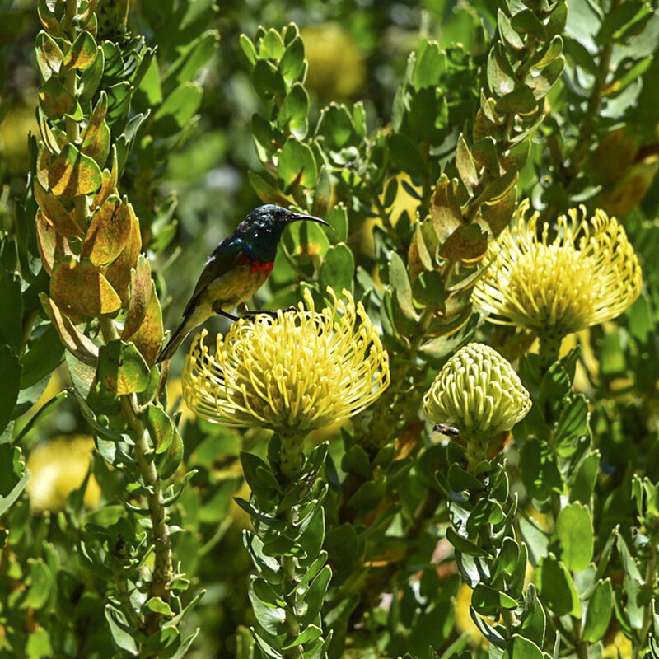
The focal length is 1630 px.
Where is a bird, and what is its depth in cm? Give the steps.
Location: (236, 269)
Endpoints: (157, 362), (287, 210)
Apparent size = √((287 − 157)² + (362 − 210)²) = 200 px
Real size ≈ 10.7 cm
Depth = focal length × real size / apparent size = 1630 × 10.7 / 200 = 87.2 cm
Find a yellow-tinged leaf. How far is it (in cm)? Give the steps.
Location: (125, 260)
Endpoints: (122, 302), (132, 207)
Apparent size = √((132 − 122)² + (302 − 207)²) = 96 px
Real size ≈ 4.4 cm
Depth = focal length × real size / apparent size = 1630 × 4.4 / 96 = 74.7 cm
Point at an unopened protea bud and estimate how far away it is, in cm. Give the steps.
Location: (476, 398)
Endpoints: (474, 469), (479, 343)
Apparent size = √((479 − 474)² + (469 − 343)²) = 126 px
Real size ≈ 5.9 cm
Depth = focal length × real size / apparent size = 1630 × 5.9 / 126 = 76.3 cm
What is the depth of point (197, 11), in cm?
101.0
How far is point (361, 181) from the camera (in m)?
0.959
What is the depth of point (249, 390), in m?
0.804
